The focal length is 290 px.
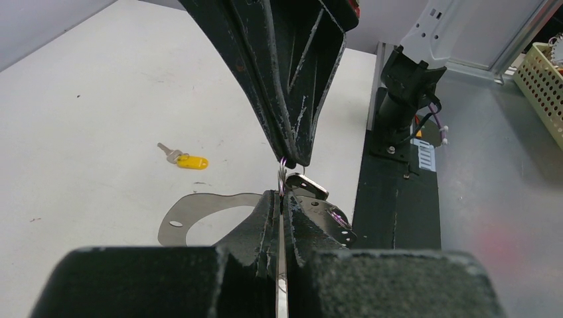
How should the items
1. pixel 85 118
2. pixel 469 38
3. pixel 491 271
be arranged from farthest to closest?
pixel 469 38 → pixel 85 118 → pixel 491 271

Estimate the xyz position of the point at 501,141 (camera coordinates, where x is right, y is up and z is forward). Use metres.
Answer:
(0.429, 0.042, 0.562)

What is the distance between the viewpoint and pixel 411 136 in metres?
0.517

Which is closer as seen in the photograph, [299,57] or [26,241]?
[299,57]

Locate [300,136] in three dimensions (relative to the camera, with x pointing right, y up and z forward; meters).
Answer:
(0.008, 0.013, 0.143)

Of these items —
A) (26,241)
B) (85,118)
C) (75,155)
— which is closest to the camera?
(26,241)

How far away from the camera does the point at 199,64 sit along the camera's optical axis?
0.616 m

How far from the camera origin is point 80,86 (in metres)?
0.538

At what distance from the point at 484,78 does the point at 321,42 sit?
28.88 inches

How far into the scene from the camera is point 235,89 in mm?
575

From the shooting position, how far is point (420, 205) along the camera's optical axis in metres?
0.448

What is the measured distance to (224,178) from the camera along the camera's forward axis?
1.451ft

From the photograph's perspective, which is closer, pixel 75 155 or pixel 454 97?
pixel 75 155

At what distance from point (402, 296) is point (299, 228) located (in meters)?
0.063

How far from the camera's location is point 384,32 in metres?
0.734

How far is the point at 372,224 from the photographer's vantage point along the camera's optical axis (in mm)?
418

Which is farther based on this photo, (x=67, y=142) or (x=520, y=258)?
(x=67, y=142)

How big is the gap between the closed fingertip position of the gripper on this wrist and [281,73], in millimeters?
62

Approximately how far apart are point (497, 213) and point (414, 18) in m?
0.496

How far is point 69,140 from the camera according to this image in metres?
0.458

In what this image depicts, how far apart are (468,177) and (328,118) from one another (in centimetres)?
26.5

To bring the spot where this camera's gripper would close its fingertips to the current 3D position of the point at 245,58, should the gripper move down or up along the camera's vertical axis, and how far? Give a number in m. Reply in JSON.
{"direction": "up", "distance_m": 0.066}

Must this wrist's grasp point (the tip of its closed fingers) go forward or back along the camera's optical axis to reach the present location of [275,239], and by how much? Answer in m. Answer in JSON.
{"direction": "back", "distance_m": 0.060}

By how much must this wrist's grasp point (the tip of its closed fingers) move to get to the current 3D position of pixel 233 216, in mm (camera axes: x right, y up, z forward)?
(-70, -57, 255)

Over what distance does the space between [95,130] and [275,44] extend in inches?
18.21

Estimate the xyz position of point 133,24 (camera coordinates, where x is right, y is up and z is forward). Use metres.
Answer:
(-0.367, 0.336, 0.690)

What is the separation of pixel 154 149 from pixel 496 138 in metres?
0.640
